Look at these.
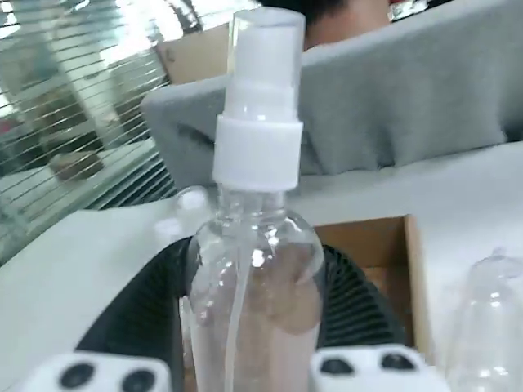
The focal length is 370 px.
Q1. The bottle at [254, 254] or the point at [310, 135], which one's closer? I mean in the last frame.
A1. The bottle at [254, 254]

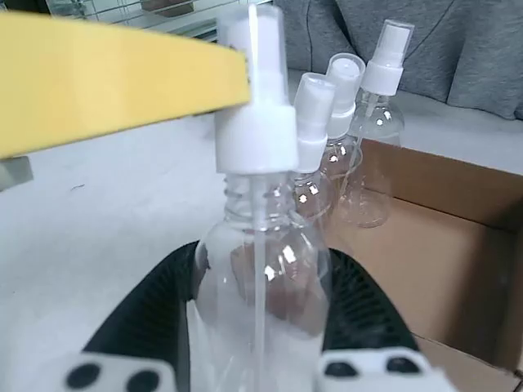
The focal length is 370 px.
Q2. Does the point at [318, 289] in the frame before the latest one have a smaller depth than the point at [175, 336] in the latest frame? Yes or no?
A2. No

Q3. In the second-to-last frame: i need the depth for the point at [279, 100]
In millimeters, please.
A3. 94 millimeters

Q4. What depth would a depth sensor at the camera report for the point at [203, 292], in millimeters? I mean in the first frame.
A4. 109 millimeters

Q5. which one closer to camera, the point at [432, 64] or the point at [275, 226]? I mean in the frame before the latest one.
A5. The point at [275, 226]

